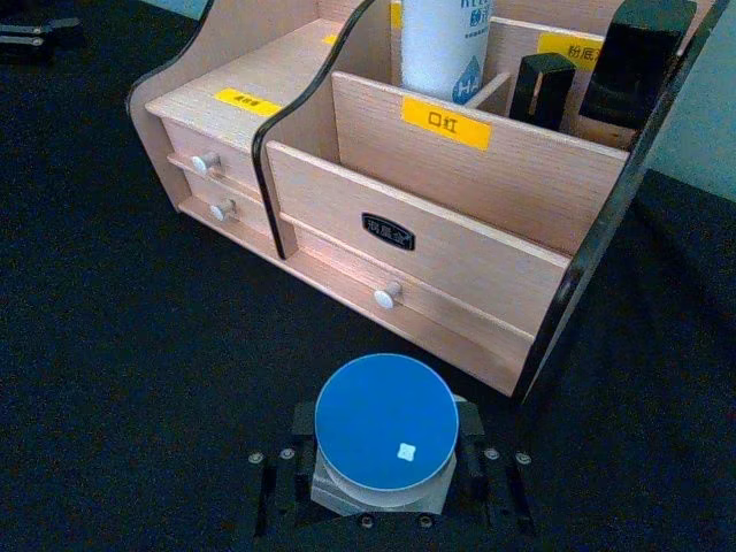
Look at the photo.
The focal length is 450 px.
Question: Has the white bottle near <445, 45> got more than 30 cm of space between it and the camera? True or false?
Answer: False.

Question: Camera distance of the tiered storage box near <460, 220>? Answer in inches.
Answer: 7.3 in.

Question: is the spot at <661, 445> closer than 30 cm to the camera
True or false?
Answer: True.

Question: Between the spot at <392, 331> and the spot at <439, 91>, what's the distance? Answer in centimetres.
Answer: 13.2 cm.

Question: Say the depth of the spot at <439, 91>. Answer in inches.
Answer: 9.2 in.

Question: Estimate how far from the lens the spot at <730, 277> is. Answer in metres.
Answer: 0.265 m.

